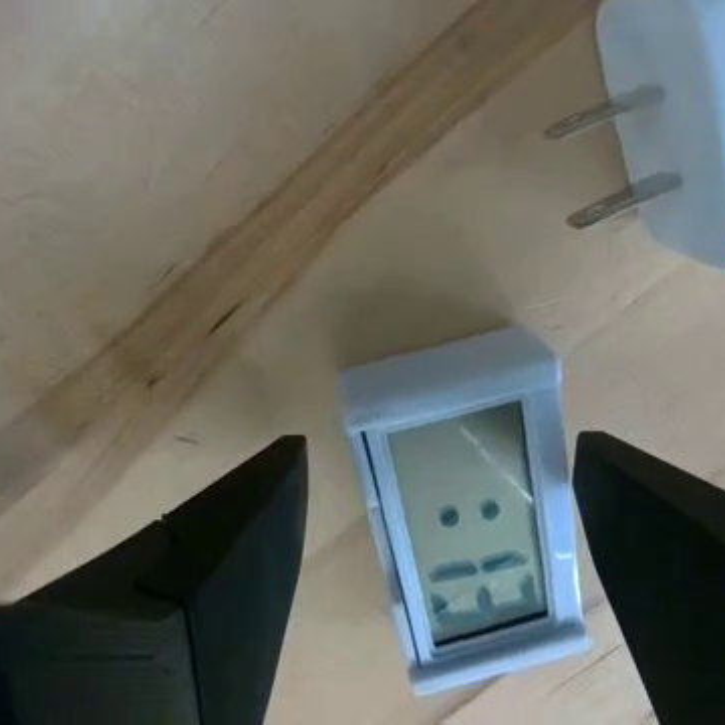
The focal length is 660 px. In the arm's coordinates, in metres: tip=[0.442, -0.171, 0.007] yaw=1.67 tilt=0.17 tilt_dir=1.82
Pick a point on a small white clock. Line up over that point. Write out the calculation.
Small white clock: pixel (454, 423)
Spot straight below the gripper: (459, 470)
Error right in the picture ≈ -0.002 m
Error up in the picture ≈ 0.010 m
Picture right, in the arm's axes = (cos(yaw), sin(yaw)) = (cos(1.67), sin(1.67)) = (-0.099, 0.995)
Picture up, in the arm's axes = (-sin(yaw), cos(yaw)) = (-0.995, -0.099)
Move = error right * picture right + error up * picture up = -0.002 * (-0.099, 0.995) + 0.010 * (-0.995, -0.099) = (-0.010, -0.003) m
Goal = tip + move = (0.442, -0.171) + (-0.010, -0.003) = (0.432, -0.174) m
Distance to move = sqrt((-0.010)^2 + (-0.003)^2) = 0.010 m
Lined up to begin with (within 0.02 m)? 0.010 < 0.02, so yes
